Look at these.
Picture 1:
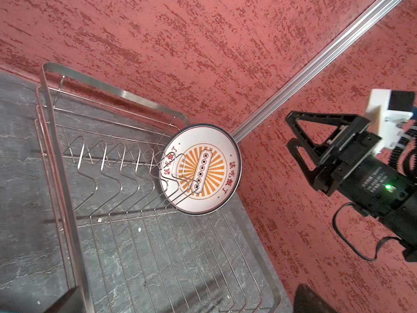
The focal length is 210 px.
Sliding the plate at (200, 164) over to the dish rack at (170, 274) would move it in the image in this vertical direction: down.
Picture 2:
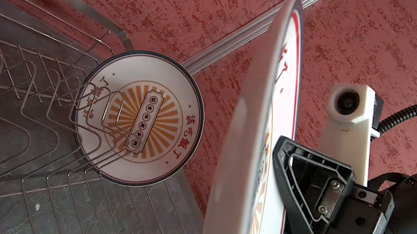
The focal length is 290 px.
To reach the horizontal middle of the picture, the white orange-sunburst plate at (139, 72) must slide right.
